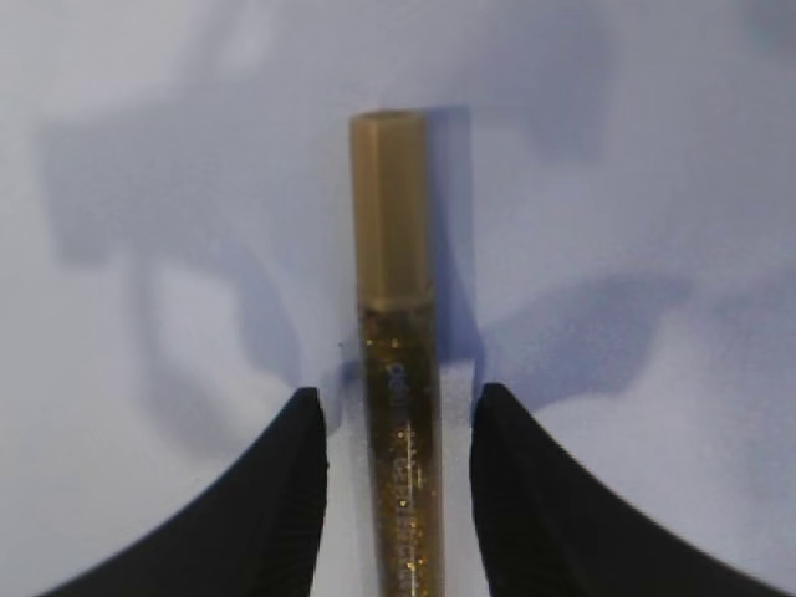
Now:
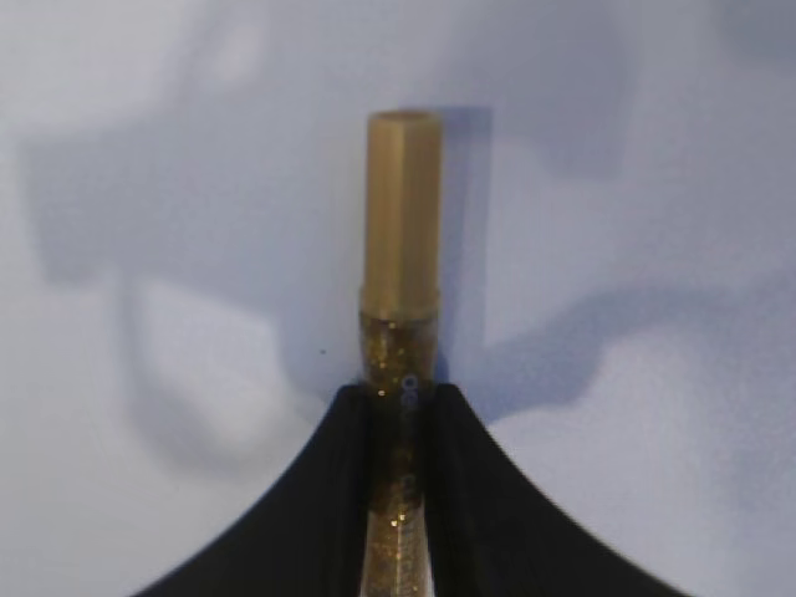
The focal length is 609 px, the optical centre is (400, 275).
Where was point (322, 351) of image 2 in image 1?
[337, 341]
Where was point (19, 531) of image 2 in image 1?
[45, 519]
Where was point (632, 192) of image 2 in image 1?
[633, 184]
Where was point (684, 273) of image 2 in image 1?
[685, 262]
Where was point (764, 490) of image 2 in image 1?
[767, 475]
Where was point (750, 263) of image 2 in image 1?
[749, 252]
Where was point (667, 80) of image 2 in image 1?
[665, 76]
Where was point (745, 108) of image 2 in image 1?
[741, 102]
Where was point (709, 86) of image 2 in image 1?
[706, 81]
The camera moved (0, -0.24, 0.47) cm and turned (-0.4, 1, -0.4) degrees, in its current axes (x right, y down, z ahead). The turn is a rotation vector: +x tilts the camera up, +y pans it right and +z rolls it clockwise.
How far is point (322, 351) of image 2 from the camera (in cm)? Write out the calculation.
Match in image 1: (337, 341)
Lens distortion: small
With the camera's turn undone = (337, 341) rotated by (0.4, -1, 0.4) degrees = (326, 336)
Shift in y = 336 - 351 = -15 px
Pixels from centre = 336 - 275 = 61 px
Depth = (focal length × move down - pixels from centre × move ahead) / shift = (609 × (-0.24) - 61 × 0.47) / (-15) = (-146.16 - 28.67) / (-15) = -174.83 / (-15) = 11.7 cm
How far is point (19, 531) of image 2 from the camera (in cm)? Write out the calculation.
Match in image 1: (45, 519)
Lens distortion: small
With the camera's turn undone = (45, 519) rotated by (0.4, -1, 0.4) degrees = (30, 514)
Shift in y = 514 - 531 = -17 px
Pixels from centre = 514 - 275 = 239 px
Depth = (focal length × move down - pixels from centre × move ahead) / shift = (609 × (-0.24) - 239 × 0.47) / (-17) = (-146.16 - 112.33) / (-17) = -258.49 / (-17) = 15.2 cm
